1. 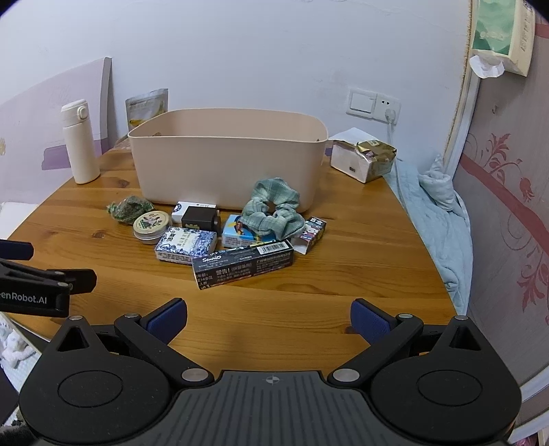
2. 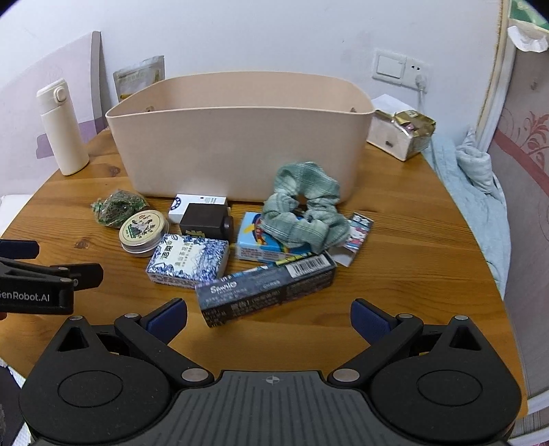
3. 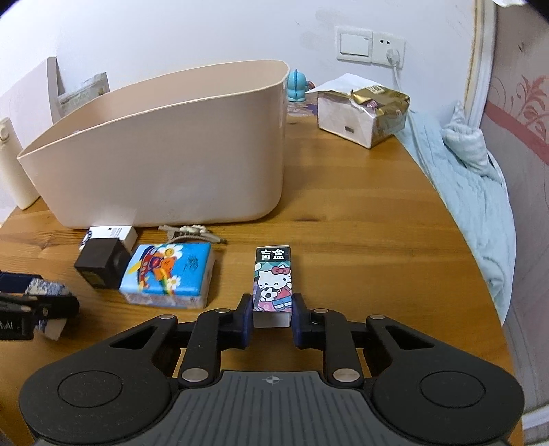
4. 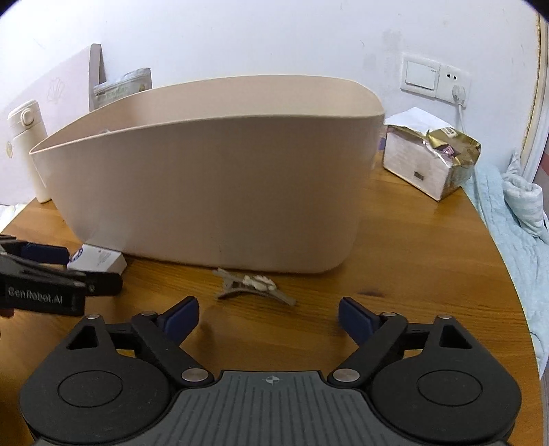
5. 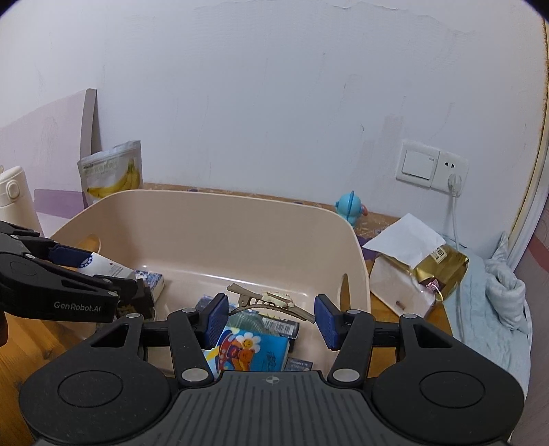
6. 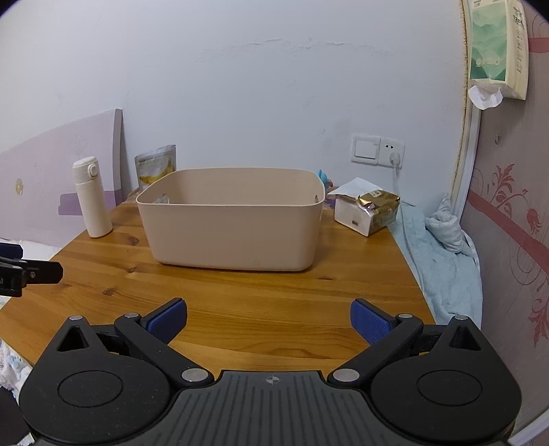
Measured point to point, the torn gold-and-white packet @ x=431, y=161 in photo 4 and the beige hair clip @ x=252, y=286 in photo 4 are 24.5 cm apart.
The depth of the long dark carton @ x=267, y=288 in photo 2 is 18.6 cm.
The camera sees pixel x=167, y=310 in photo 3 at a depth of 17.1 cm.
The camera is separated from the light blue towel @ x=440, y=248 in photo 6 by 58.2 cm.
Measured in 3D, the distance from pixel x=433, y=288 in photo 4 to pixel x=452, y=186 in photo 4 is 17.1 cm.
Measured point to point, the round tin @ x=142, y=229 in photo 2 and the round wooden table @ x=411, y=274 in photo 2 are 26.9 cm apart.
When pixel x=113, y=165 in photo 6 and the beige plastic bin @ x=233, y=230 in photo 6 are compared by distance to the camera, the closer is the beige plastic bin @ x=233, y=230 in photo 6.
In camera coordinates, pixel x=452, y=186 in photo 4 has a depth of 26.0 cm.
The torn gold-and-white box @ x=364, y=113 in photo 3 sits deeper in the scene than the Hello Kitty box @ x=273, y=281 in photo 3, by 15.4 cm.
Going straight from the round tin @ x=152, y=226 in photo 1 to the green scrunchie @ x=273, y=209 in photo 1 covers 15.7 cm.
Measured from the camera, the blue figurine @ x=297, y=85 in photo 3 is 45.0 cm away.
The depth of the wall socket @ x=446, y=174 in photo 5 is 45.3 cm.
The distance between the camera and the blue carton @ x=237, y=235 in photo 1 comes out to 29.9 cm.
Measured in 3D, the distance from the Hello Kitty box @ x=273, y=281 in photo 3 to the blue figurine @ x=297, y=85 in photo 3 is 46.0 cm.
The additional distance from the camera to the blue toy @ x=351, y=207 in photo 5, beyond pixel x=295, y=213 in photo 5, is 17.8 cm.
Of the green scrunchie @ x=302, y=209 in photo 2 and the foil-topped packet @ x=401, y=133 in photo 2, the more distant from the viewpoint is the foil-topped packet.
